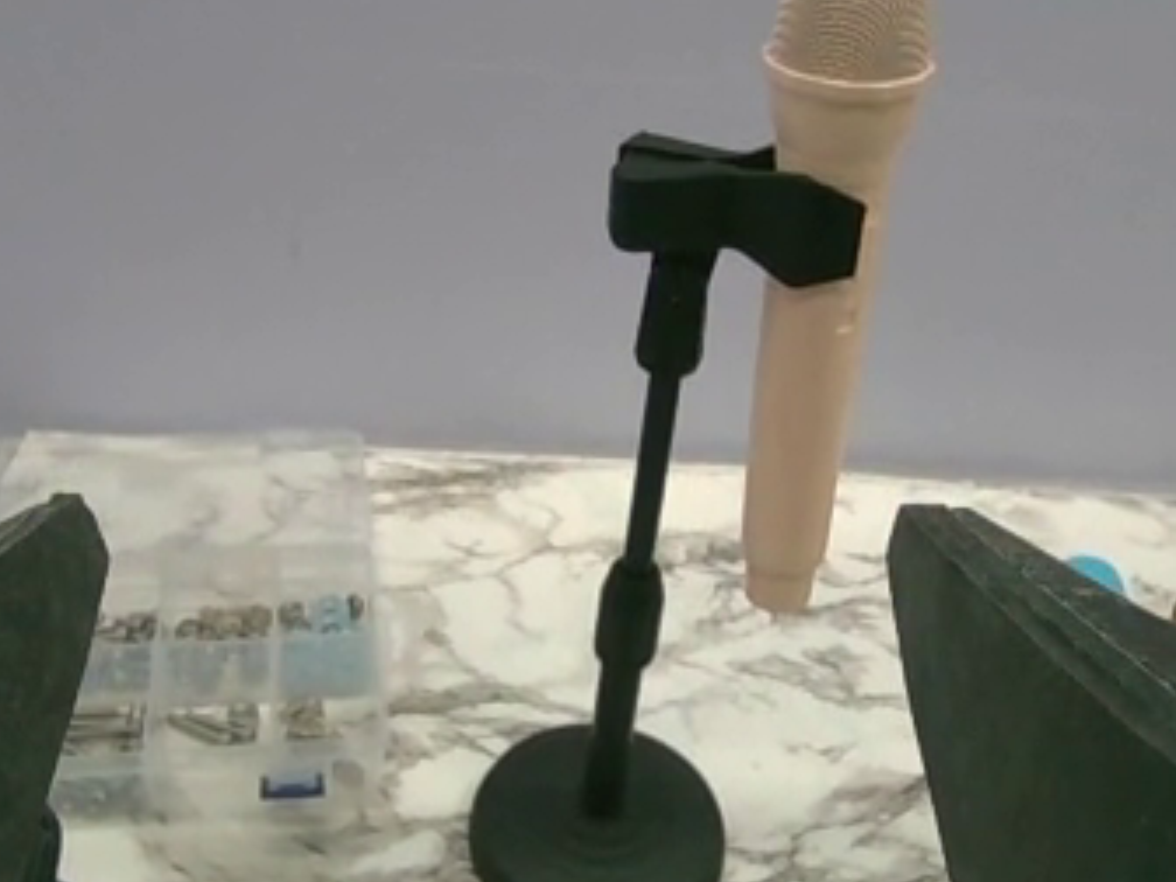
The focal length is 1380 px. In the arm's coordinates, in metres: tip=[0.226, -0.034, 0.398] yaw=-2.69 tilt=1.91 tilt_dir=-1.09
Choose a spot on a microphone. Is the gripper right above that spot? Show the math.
Microphone: pixel (852, 40)
Going straight down, the gripper lands: below the image
Gap right in the image ~ 0.091 m
Gap up in the image ~ 0.260 m
Image right, in the arm's axes = (cos(yaw), sin(yaw)) = (cos(-2.69), sin(-2.69)) = (-0.900, -0.436)
Image up, in the arm's axes = (-sin(yaw), cos(yaw)) = (0.436, -0.900)
Move = gap right * image right + gap up * image up = 0.091 * (-0.900, -0.436) + 0.260 * (0.436, -0.900) = (0.031, -0.274) m
Target = tip + move = (0.226, -0.034) + (0.031, -0.274) = (0.257, -0.308) m
Distance to move = sqrt(0.031**2 + (-0.274)**2) = 0.276 m
Lined up (within 0.02 m)? 0.276 >= 0.02, so no
